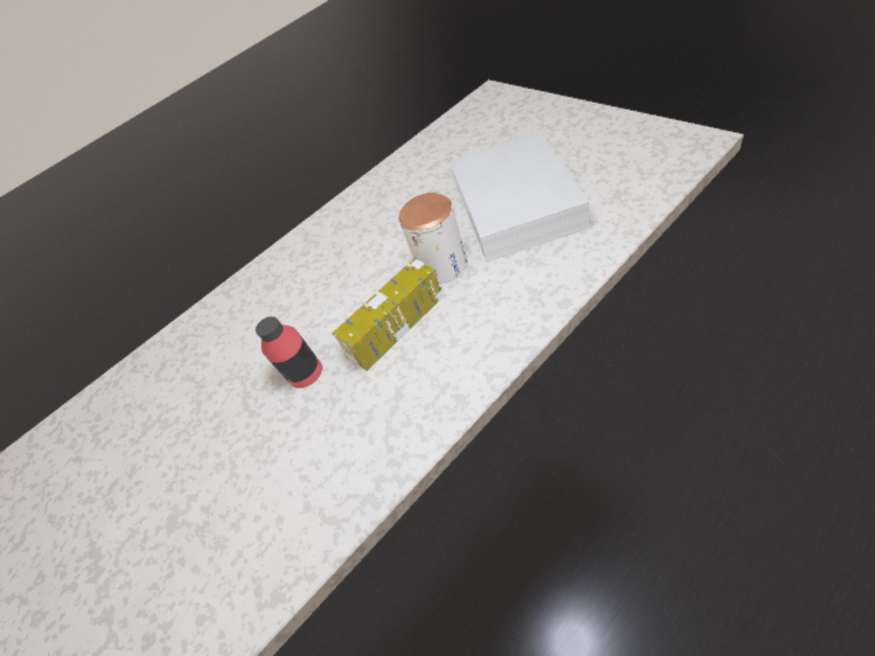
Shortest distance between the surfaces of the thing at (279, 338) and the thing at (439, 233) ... 188 mm
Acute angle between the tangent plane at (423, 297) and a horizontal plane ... 90 degrees
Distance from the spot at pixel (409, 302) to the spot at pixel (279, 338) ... 169 mm
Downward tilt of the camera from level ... 49 degrees
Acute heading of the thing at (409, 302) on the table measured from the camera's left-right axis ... 46 degrees
